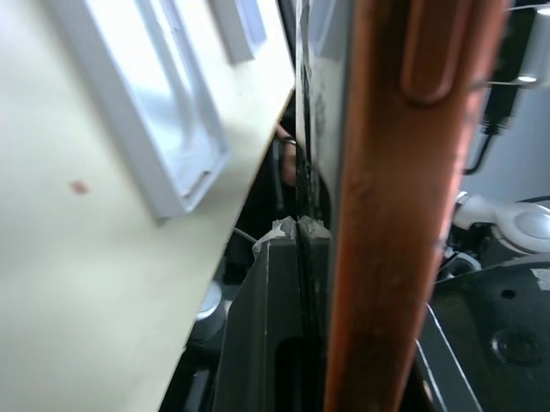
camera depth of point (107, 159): 17 centimetres
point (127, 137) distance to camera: 18 centimetres
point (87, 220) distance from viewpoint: 16 centimetres
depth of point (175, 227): 22 centimetres
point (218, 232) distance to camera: 27 centimetres
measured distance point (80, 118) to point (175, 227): 9 centimetres
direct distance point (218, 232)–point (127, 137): 11 centimetres
